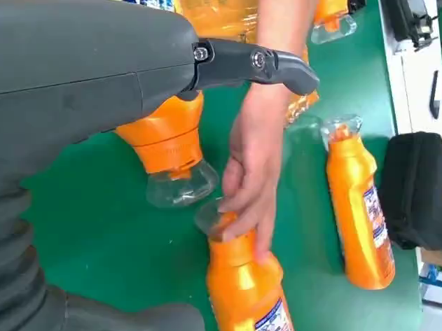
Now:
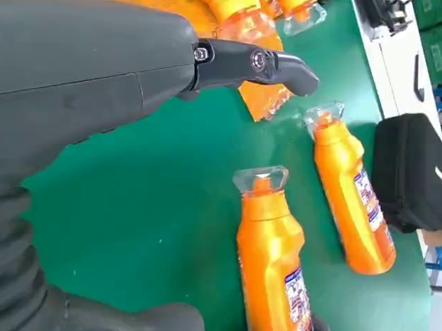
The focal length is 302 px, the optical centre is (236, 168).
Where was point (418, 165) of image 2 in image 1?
[427, 185]
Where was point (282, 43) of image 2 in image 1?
[308, 51]
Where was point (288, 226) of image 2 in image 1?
moved
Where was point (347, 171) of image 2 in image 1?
[357, 186]
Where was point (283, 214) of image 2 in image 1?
moved
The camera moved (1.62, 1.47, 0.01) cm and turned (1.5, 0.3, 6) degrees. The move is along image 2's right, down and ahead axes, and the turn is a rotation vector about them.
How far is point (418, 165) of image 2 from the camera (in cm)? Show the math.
Same point in image 1: (427, 185)
Lens distortion: small
Corrected for the turn = (427, 185) rotated by (-1.5, -0.3, -6) degrees = (426, 173)
Shift in x = 426 - 418 = 8 px, too small to triangulate
Depth by eye ≈ 57.3 cm
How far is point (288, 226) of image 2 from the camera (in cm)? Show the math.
Same point in image 1: it moved, so can't triangulate
Depth by eye ≈ 29.5 cm
